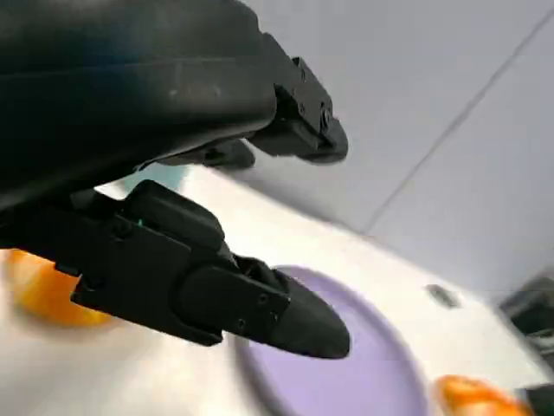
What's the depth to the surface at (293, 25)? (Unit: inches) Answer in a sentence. The distance from the camera to the surface at (293, 25) is 16.3 inches.
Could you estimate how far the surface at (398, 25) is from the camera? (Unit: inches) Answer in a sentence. The camera is separated from the surface at (398, 25) by 15.8 inches.
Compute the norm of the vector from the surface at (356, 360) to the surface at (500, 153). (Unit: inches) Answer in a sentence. The straight-line distance between the surface at (356, 360) and the surface at (500, 153) is 13.7 inches.
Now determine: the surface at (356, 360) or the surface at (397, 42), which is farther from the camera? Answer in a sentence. Out of the surface at (356, 360) and the surface at (397, 42), the one further from the camera is the surface at (397, 42).
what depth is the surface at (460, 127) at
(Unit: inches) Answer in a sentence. From the look of it, the surface at (460, 127) is 17.6 inches from the camera.
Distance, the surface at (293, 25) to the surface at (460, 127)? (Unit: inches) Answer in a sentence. A string stretched from the surface at (293, 25) to the surface at (460, 127) would measure 10.0 inches.
